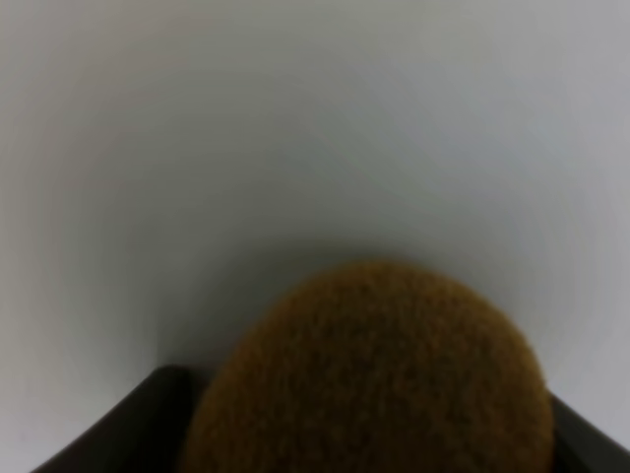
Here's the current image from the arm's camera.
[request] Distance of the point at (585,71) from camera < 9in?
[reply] Yes.
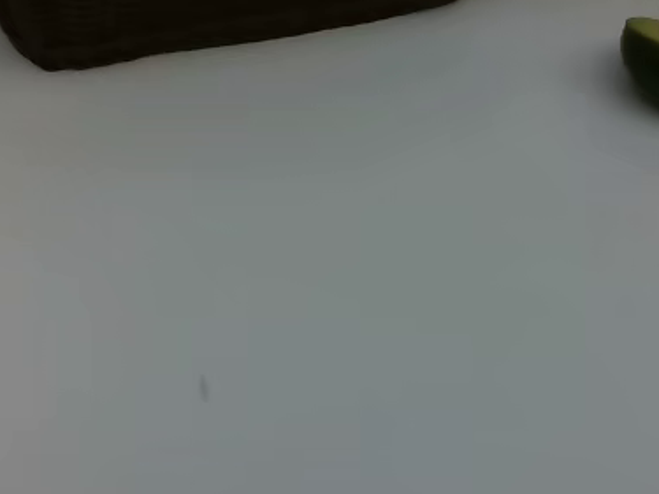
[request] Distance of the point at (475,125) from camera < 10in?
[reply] No.
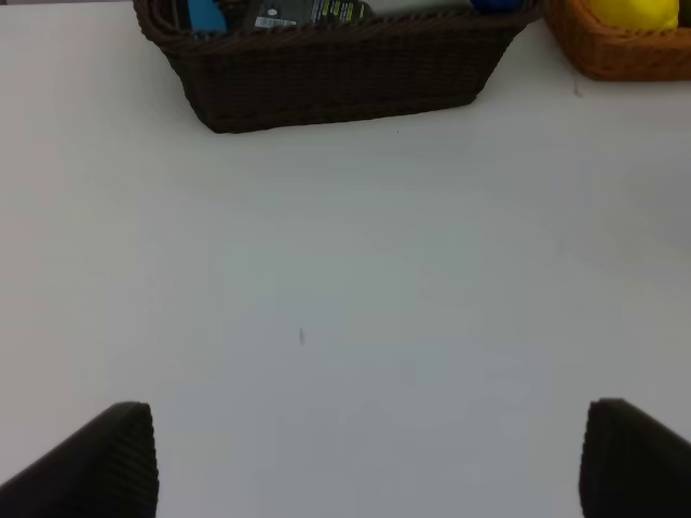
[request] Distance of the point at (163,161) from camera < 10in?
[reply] No.
